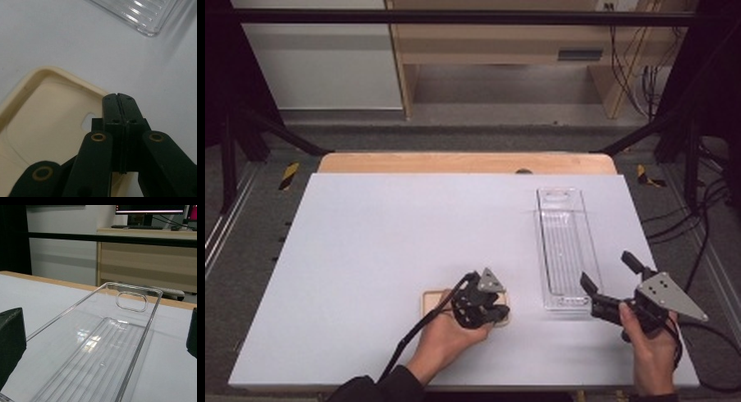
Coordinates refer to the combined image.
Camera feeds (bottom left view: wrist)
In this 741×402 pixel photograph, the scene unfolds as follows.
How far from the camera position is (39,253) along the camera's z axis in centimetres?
176.2

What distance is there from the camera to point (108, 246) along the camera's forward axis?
1491 millimetres

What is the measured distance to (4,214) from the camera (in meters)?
1.358

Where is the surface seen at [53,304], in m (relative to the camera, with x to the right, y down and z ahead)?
(-0.103, 0.003, 0.403)

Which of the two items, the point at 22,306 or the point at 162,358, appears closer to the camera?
the point at 162,358

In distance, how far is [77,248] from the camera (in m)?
1.577

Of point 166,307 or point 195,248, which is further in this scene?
point 195,248

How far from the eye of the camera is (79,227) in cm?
147.8

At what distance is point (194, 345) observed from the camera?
0.090m

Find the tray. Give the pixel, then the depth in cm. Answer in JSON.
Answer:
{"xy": [97, 349], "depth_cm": 26.4}

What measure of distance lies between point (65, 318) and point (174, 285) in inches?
52.95

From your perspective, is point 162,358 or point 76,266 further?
point 76,266

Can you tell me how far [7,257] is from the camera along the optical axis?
150.9cm

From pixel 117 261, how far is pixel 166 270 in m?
0.397

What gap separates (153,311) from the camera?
0.739ft

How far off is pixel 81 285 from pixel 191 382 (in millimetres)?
437

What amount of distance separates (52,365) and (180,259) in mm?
1329

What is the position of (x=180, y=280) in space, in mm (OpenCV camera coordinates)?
(618, -176, 1367)
